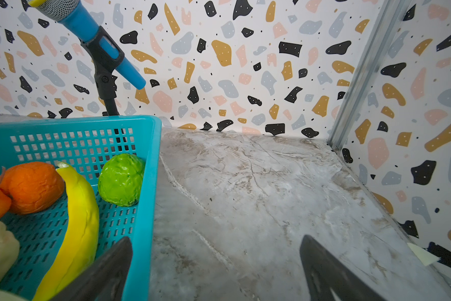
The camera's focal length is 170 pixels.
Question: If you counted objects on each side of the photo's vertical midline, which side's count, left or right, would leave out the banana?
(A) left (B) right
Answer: (B) right

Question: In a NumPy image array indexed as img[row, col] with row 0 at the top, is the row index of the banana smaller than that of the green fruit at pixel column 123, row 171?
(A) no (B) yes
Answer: (A) no

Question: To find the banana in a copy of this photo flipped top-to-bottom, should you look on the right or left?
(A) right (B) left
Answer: (B) left

